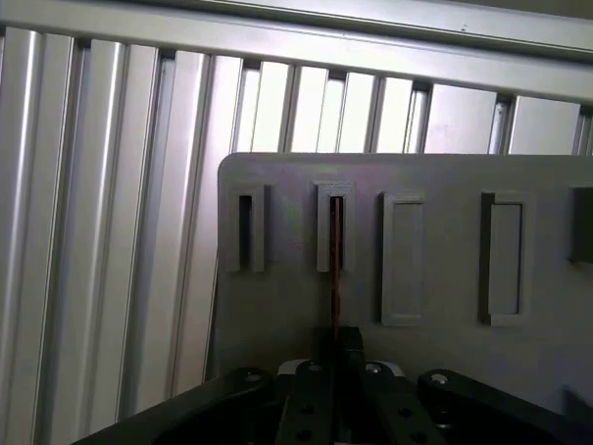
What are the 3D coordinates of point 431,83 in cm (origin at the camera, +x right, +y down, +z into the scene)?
(6.3, -6.4, 17.8)

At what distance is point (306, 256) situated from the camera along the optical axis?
171 mm

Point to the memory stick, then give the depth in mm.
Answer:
(336,277), 169 mm

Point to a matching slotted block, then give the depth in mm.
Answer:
(230, 229), 167 mm

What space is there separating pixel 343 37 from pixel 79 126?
0.130 meters

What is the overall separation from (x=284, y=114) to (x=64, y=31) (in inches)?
4.31

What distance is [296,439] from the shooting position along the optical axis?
81mm

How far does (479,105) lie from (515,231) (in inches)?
2.37

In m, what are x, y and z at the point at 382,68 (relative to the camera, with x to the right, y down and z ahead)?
(0.040, -0.071, 0.177)

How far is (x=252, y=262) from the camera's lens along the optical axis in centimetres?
17.1

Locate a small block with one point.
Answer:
[322, 229]

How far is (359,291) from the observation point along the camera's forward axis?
172 millimetres

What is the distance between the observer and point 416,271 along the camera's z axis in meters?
0.171

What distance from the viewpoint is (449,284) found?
0.567ft

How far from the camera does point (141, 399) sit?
0.186 m

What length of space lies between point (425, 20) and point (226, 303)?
0.516 feet

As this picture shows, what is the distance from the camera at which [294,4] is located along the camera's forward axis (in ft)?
0.578
